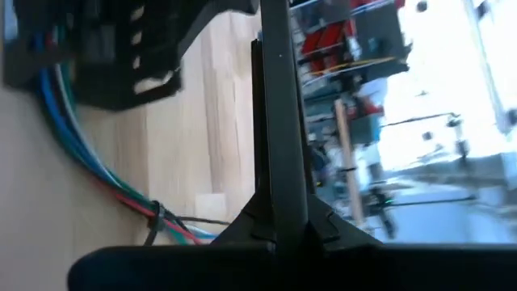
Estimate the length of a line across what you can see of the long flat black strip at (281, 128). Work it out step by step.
Actual size: about 1.0 cm
Edge pixels: (267, 129), (301, 127)
Apparent size = sqrt((301 - 267)^2 + (129 - 127)^2) = 34 px
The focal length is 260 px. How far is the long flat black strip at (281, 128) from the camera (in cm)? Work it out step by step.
Depth = focal length * actual size / apparent size = 260 * 1.0 / 34 = 7.6 cm
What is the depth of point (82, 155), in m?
0.112
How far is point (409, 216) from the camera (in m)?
2.659
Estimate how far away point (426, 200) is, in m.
2.635
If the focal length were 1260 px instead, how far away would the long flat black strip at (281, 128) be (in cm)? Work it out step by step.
Depth = focal length * actual size / apparent size = 1260 * 1.0 / 34 = 37.1 cm
